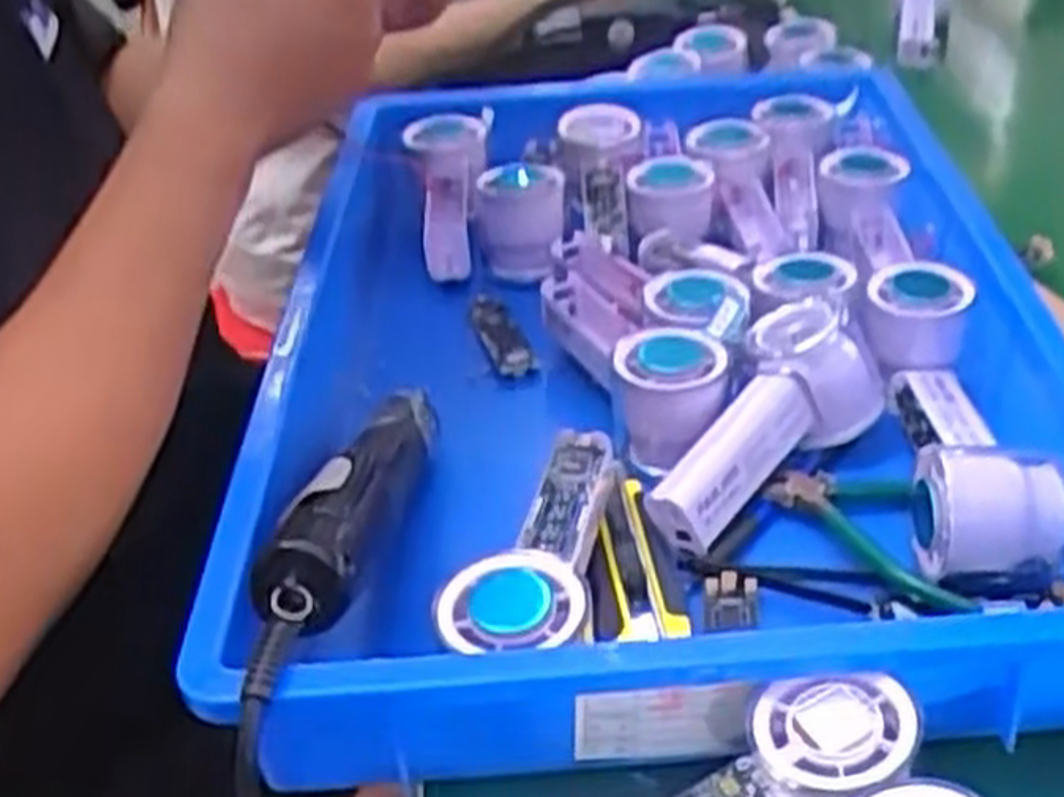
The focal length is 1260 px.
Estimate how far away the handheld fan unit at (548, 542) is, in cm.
51.8
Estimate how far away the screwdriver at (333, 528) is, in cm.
53.3
